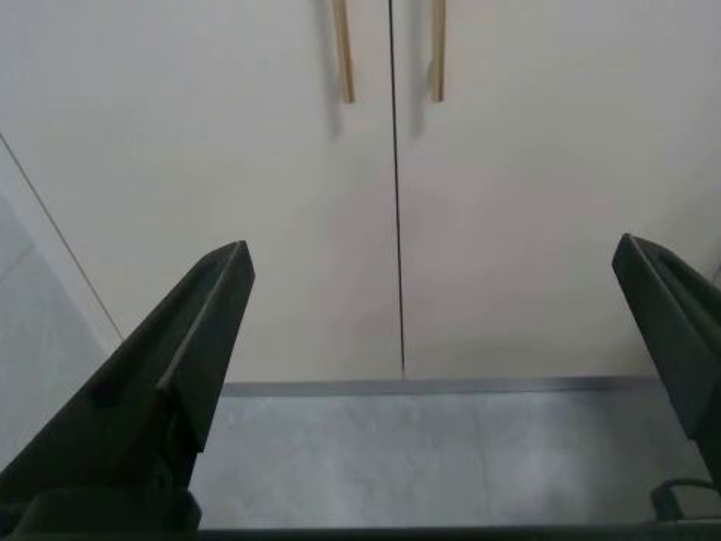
Input: How far apart are the spot at (651, 117) and the spot at (422, 341) in real space, point to point?
Output: The segment joining the spot at (651, 117) and the spot at (422, 341) has a length of 341 mm.
Input: The spot at (394, 439): less than 1000 mm from camera? True or false?
Output: True.
Input: How far is the spot at (344, 137) to the spot at (394, 439)?
Output: The direct distance between the spot at (344, 137) and the spot at (394, 439) works out to 477 mm.
Input: What's the distance from my viewpoint to the spot at (461, 511)?
Output: Measured from the camera, the spot at (461, 511) is 669 mm away.
Input: Answer this for the image: the spot at (622, 161) closer to the camera than the spot at (134, 218)? True or false?
Output: True.
